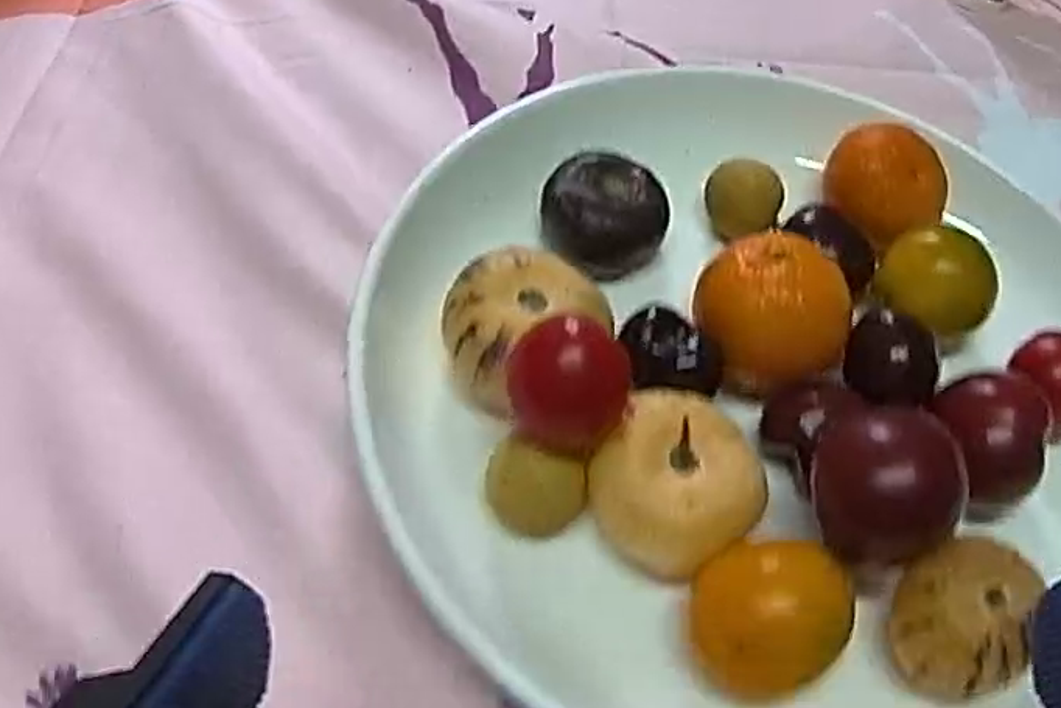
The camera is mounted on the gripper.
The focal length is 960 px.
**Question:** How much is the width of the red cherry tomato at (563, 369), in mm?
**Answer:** 30

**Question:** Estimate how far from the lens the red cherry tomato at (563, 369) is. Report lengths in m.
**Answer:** 0.220

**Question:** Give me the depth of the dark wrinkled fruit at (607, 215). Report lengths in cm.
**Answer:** 29.2

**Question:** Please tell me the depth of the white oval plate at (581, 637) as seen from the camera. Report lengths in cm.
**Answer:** 22.2

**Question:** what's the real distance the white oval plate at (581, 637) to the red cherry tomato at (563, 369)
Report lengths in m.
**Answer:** 0.066

